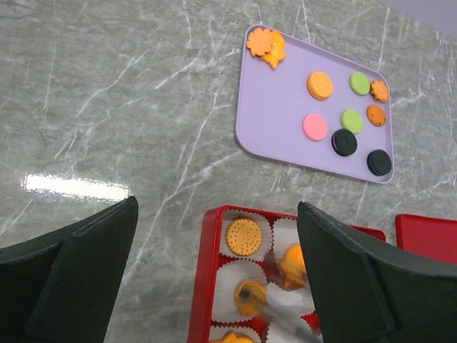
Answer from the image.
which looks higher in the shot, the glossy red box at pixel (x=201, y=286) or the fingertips the fingertips
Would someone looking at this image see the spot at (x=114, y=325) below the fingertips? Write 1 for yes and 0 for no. 1
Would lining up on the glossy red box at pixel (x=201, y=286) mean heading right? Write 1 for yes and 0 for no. 0
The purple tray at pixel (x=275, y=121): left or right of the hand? right
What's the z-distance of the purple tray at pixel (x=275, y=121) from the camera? 43.1 cm
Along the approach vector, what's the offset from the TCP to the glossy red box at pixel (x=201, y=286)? 2.0 cm
